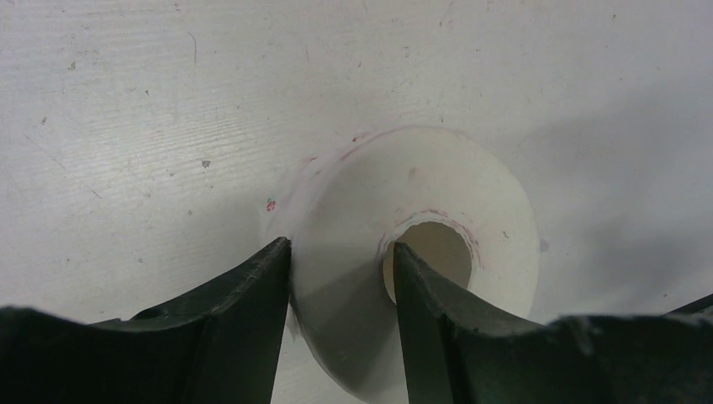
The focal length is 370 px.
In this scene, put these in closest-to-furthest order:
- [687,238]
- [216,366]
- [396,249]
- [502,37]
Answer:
[216,366]
[396,249]
[502,37]
[687,238]

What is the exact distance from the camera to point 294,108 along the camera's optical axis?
0.773 feet

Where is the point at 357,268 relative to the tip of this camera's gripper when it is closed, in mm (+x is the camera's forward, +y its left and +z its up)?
(-16, -6, -6)

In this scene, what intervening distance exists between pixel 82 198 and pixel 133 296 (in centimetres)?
6.4

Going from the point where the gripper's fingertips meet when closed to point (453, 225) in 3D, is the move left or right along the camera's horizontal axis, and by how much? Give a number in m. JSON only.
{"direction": "right", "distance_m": 0.044}

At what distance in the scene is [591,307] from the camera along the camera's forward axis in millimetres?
321

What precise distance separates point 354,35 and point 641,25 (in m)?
0.266

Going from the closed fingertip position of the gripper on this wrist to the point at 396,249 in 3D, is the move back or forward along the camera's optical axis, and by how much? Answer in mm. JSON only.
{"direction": "back", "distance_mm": 18}

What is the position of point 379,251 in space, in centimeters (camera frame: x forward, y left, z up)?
(13.6, -0.9, -1.7)

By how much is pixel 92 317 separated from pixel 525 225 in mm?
240

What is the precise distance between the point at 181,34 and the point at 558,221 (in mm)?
311

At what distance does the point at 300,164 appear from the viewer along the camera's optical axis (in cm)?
23.9

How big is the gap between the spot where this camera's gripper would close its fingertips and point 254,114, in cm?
12.4

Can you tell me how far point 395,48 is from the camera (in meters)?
0.253

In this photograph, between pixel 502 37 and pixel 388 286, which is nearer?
pixel 388 286

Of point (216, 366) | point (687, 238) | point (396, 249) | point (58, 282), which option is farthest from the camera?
point (687, 238)

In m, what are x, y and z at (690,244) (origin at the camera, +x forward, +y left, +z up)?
(0.353, -0.330, -0.037)

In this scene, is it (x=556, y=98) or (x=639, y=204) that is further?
(x=639, y=204)

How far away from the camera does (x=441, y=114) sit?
26.6cm

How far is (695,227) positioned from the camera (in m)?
0.353

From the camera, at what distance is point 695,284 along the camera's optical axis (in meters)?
0.359

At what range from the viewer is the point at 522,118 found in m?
0.287

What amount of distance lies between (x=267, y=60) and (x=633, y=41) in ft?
1.035

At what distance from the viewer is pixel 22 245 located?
199 millimetres

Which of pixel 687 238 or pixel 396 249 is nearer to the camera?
pixel 396 249

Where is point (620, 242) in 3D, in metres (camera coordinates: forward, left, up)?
(0.326, -0.241, -0.033)

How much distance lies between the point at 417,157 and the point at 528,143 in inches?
7.60
